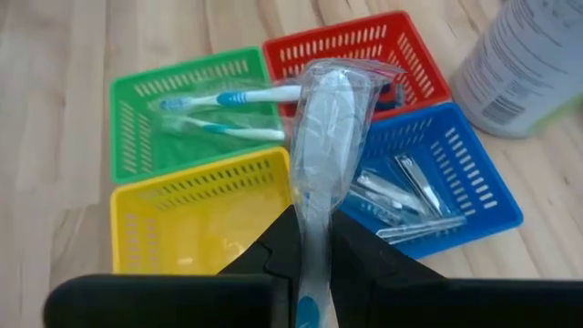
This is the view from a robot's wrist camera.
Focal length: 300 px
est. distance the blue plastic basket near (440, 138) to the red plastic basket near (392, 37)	12.4 cm
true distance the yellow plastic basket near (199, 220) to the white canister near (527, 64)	31.0 cm
